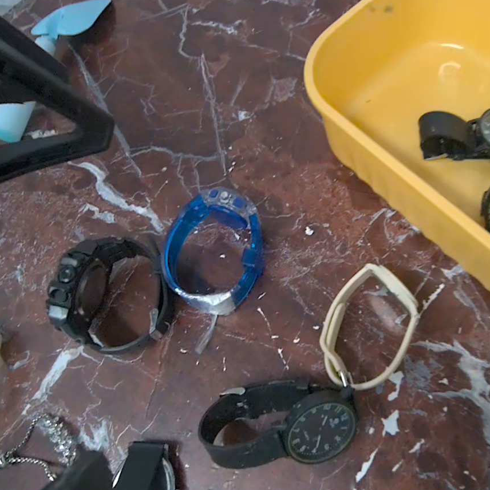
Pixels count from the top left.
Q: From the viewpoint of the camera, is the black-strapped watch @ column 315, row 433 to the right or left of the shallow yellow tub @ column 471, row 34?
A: left
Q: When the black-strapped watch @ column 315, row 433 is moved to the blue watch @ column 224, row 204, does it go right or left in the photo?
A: left
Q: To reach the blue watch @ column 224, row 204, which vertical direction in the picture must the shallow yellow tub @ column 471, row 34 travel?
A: down
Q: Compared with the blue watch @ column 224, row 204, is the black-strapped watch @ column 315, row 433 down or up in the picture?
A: down
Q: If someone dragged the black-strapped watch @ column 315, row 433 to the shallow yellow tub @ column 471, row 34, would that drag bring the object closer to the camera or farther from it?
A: farther
